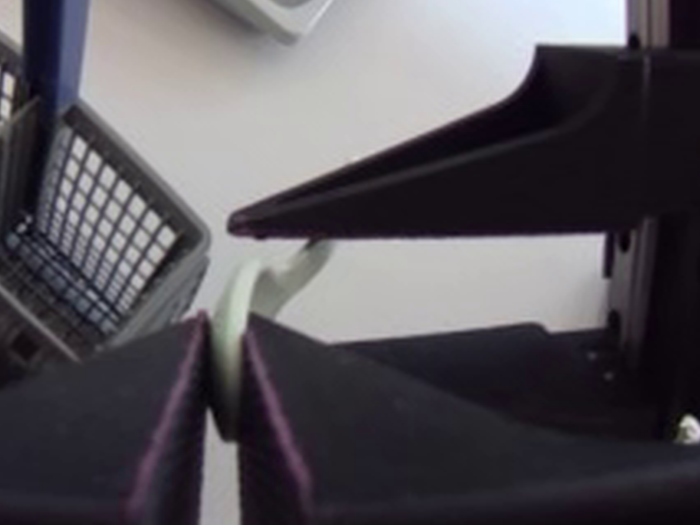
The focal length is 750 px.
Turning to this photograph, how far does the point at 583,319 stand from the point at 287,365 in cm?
40.5

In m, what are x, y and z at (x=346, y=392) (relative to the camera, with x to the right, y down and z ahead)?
(0.000, 0.013, 0.074)

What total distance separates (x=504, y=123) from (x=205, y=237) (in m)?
0.113

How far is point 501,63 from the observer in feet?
1.674

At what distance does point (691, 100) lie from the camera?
127 mm

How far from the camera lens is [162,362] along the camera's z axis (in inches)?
3.27

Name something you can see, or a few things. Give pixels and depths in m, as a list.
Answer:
- blue handle (50, 27): 0.182 m

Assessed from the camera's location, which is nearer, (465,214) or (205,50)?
(465,214)

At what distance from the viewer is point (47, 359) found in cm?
22.1

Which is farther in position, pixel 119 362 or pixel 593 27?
pixel 593 27

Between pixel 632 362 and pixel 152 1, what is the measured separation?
13.60 inches

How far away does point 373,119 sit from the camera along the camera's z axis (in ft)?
1.436

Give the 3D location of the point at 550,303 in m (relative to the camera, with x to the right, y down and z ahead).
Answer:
(0.124, 0.028, 0.449)

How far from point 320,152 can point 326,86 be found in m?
0.047

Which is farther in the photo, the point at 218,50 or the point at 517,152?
the point at 218,50

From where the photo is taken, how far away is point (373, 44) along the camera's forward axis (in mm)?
462

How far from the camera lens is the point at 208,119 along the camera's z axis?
38.7 cm

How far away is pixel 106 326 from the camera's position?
1.029 feet
